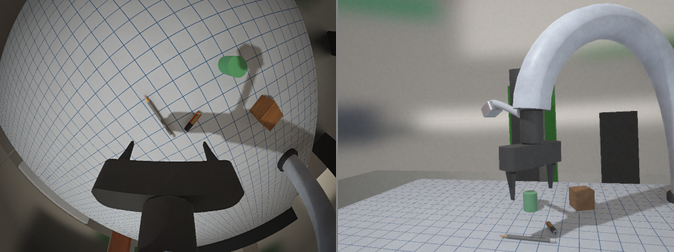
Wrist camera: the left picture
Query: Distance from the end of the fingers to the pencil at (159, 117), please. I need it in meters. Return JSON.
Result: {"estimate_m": 0.077}
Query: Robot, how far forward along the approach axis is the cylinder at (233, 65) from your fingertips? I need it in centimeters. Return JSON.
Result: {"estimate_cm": 4.3}
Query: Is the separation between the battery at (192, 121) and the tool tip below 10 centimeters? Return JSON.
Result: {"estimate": true}
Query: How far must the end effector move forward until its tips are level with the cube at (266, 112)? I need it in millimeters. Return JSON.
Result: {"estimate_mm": 38}
